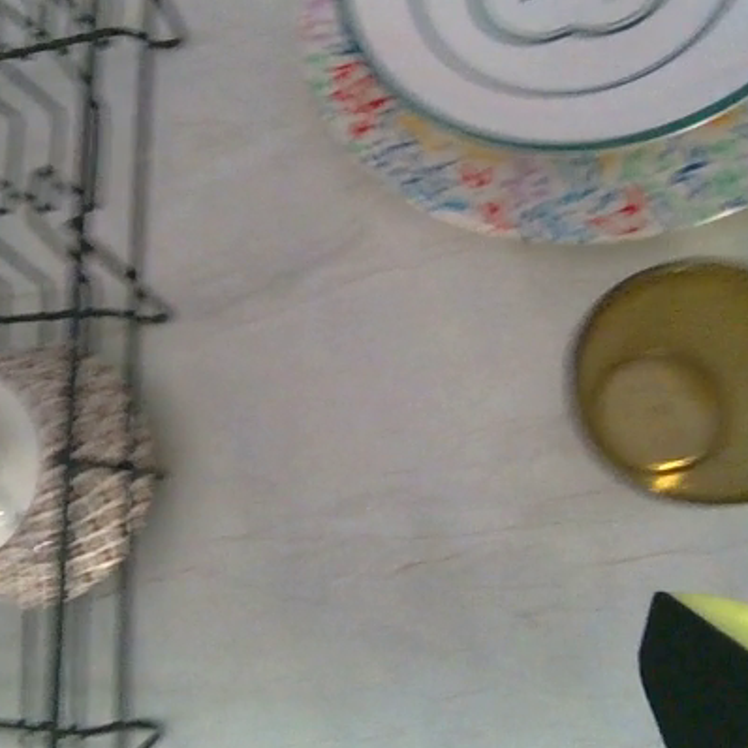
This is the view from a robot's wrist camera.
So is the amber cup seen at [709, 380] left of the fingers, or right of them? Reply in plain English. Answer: With respect to the fingers, the amber cup seen at [709, 380] is located on the right.
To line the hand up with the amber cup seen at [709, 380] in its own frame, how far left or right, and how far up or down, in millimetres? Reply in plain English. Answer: To line the gripper up with the amber cup seen at [709, 380] in its own frame, it should move 161 mm to the right and 60 mm down.
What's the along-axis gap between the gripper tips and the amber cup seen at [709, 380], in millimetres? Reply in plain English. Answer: Depth-wise, along the approach, the amber cup seen at [709, 380] lies in front of the fingers by 180 mm.
